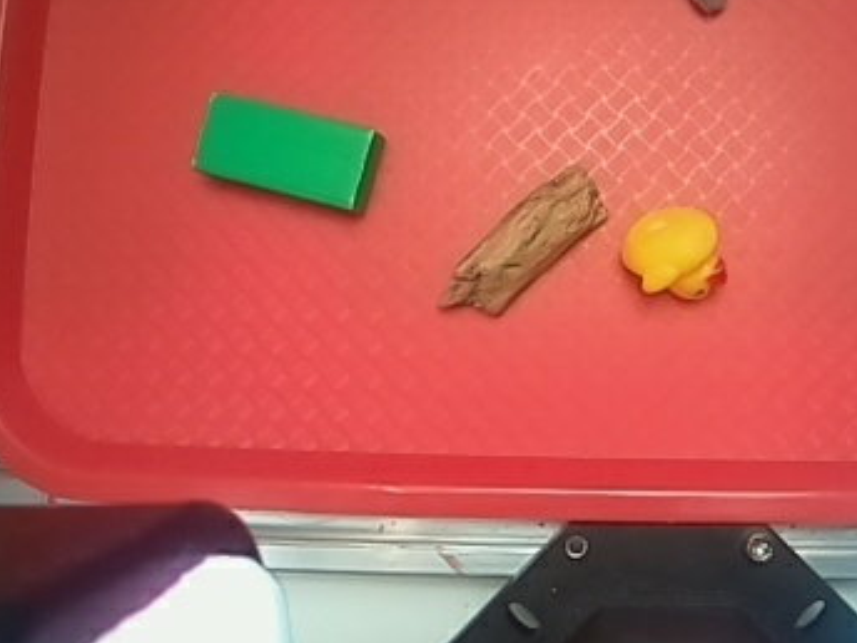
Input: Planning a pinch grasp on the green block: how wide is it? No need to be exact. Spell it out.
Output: Three centimetres.
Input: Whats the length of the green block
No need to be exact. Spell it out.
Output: Seven centimetres.
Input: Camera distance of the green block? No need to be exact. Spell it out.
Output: Twenty-nine centimetres.
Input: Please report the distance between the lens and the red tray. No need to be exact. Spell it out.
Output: Twenty-nine centimetres.
